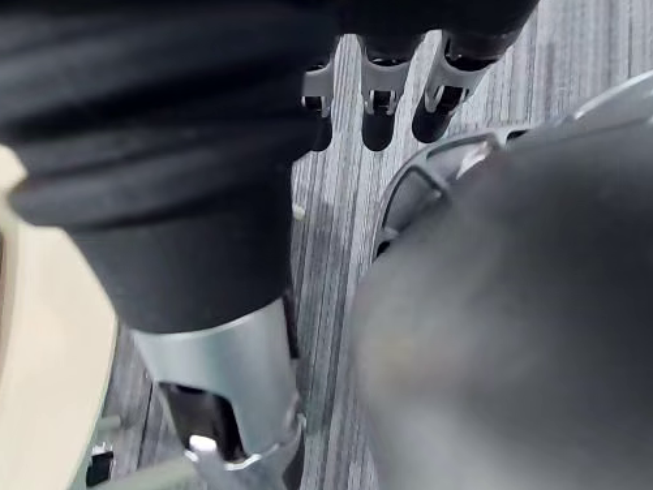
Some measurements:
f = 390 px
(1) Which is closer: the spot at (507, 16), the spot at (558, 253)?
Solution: The spot at (507, 16)
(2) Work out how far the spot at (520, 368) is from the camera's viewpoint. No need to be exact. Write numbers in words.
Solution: Four inches
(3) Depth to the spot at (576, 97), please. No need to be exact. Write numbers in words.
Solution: Twenty-one inches
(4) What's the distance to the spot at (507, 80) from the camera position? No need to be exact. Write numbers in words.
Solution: Twenty-three inches
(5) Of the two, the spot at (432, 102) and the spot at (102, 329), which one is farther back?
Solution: The spot at (102, 329)
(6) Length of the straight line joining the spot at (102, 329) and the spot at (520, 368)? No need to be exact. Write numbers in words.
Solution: Ten inches
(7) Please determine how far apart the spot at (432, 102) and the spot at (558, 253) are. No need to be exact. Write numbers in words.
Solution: Four inches
